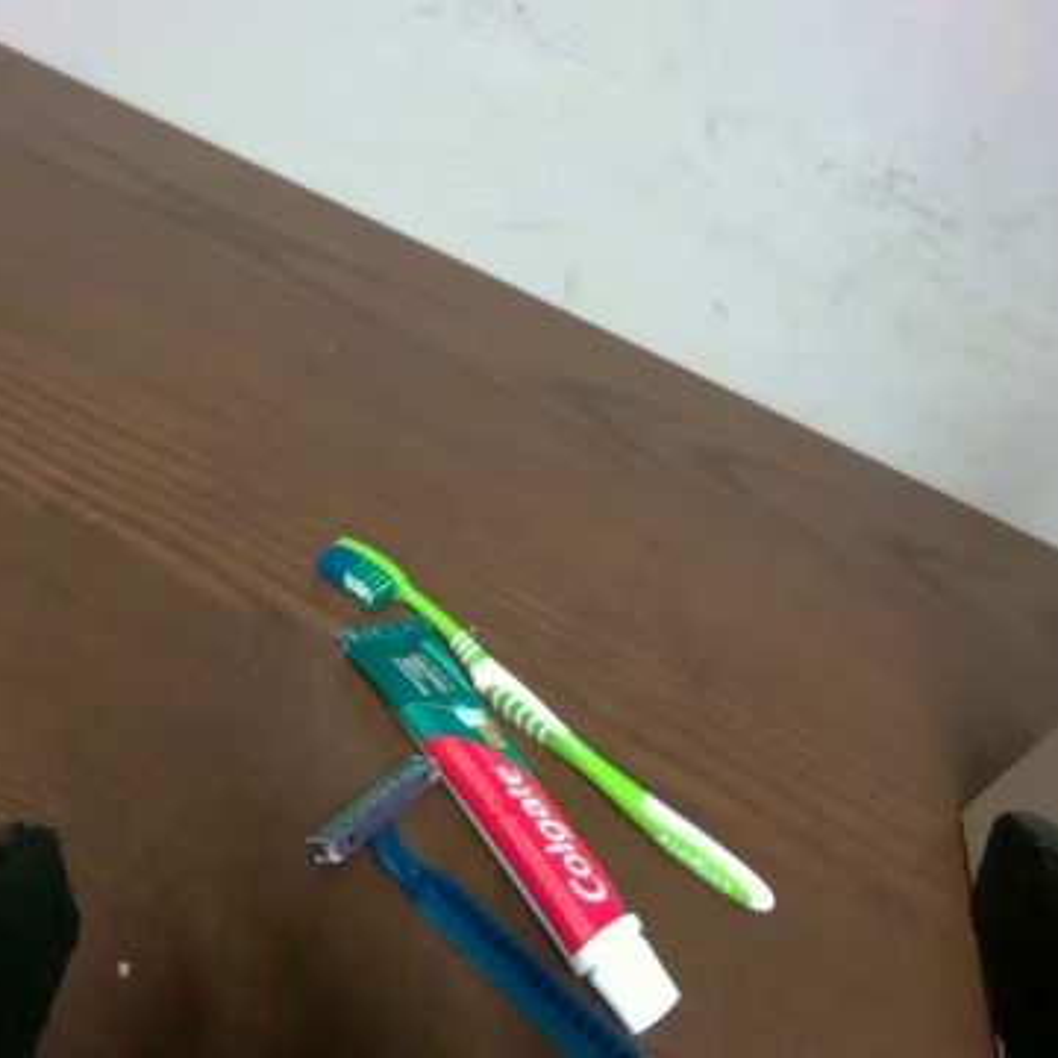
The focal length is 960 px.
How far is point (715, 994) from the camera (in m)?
0.267
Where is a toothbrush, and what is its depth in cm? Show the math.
Position in the image: (360, 571)
Edge pixels: (331, 548), (772, 900)
Size in the image = √((772 - 331)² + (900 - 548)²) = 564 px
Physical size ≈ 18.3 cm
Depth = focal length · physical size / size in the image = 960 · 18.3 / 564 = 31.1 cm
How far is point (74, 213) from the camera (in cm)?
46.6
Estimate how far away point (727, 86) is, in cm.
50.8
